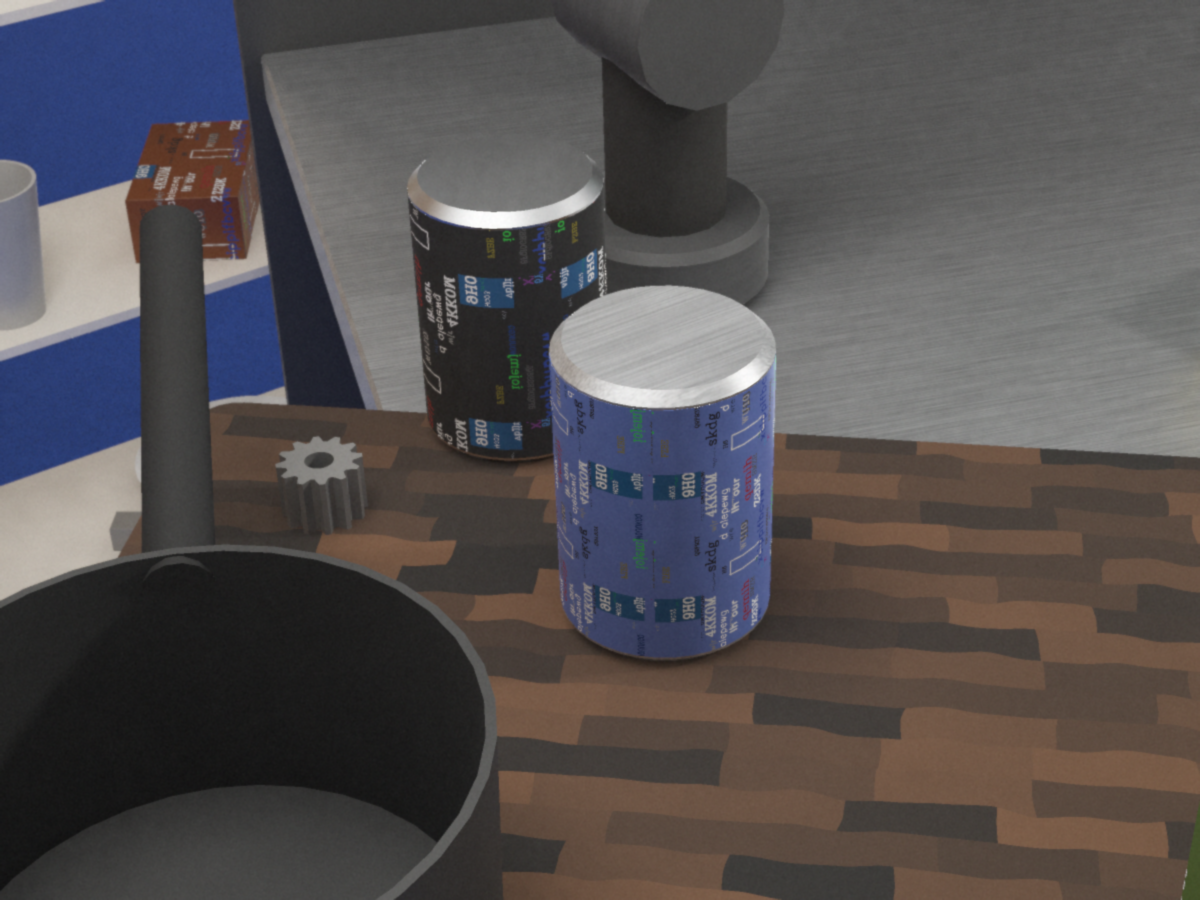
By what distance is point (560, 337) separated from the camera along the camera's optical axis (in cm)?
66.2

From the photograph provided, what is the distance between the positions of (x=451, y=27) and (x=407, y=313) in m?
0.322

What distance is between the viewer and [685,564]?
0.667 metres

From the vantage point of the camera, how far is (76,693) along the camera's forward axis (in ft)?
1.986

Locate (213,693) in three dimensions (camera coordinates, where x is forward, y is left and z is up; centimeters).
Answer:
(62.3, 11.9, -7.5)

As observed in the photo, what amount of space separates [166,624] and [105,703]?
0.032m

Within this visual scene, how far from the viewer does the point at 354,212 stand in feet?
3.212

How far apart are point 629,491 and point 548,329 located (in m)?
0.127

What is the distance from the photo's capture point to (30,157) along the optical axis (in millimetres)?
2478

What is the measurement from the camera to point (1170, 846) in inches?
24.29

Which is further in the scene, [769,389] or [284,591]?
[769,389]

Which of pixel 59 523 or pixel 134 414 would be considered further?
pixel 134 414

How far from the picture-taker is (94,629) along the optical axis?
1.964 ft

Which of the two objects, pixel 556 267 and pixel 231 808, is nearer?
pixel 231 808

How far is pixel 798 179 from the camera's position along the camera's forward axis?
99.6 cm

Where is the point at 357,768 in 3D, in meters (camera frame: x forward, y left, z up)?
(0.630, 0.075, -0.099)
